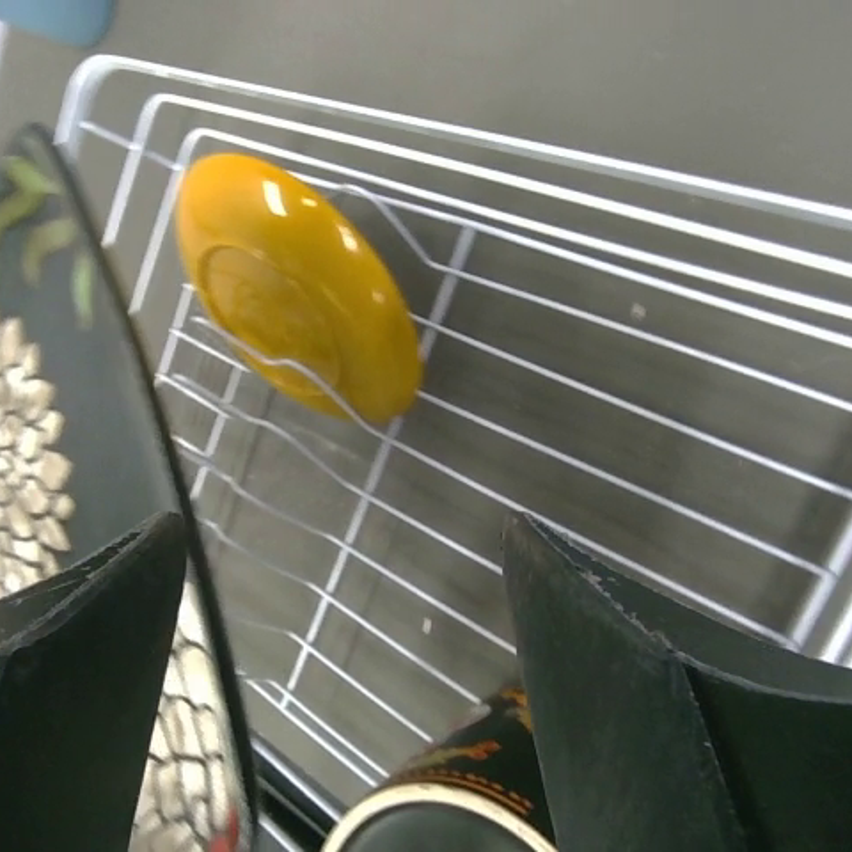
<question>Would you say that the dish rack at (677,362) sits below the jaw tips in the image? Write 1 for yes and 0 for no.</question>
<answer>0.</answer>
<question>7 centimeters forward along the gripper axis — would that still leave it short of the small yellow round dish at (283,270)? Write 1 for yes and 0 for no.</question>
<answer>1</answer>
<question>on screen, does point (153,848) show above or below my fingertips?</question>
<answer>Below.</answer>
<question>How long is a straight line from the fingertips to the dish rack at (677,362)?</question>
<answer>21.2 centimeters.</answer>
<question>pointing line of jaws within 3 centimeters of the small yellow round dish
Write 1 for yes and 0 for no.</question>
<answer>0</answer>
